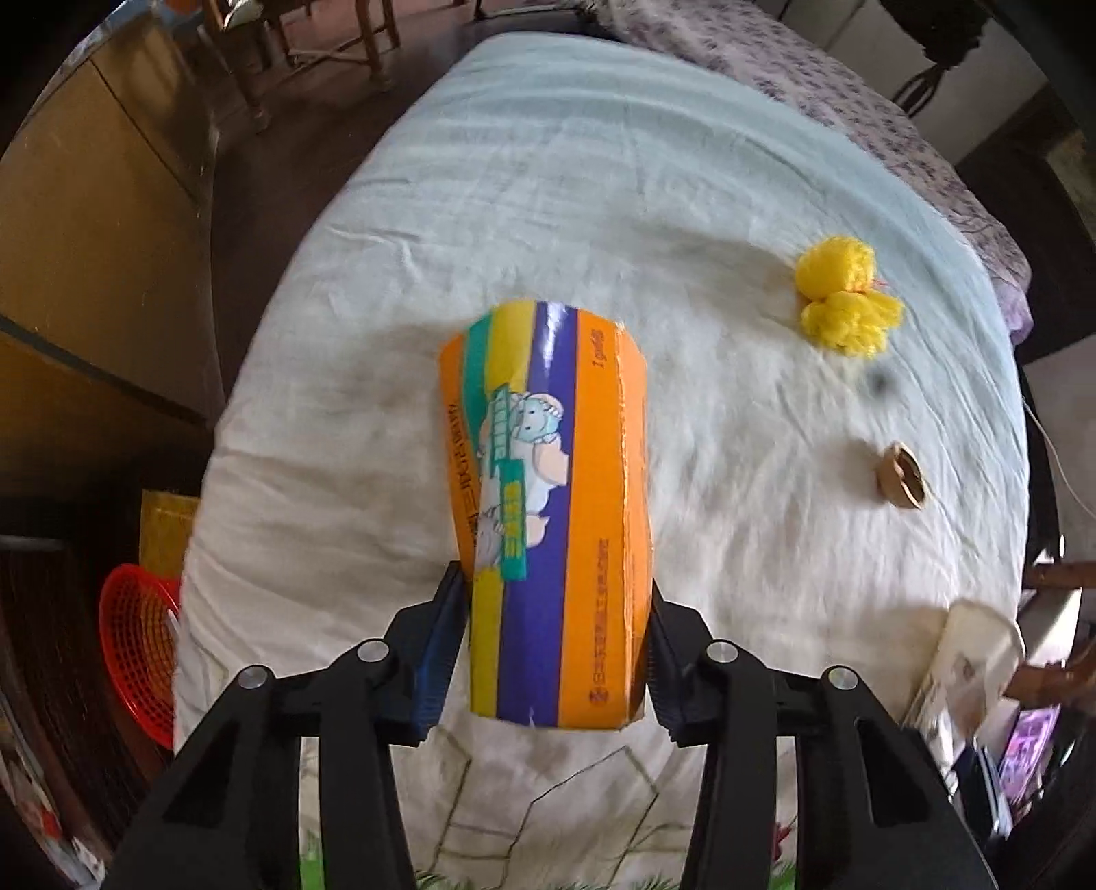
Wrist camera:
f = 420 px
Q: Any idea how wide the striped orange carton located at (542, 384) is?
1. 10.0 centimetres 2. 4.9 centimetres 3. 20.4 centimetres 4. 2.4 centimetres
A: 2.
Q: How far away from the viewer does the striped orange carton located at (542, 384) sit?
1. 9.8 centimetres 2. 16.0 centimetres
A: 1.
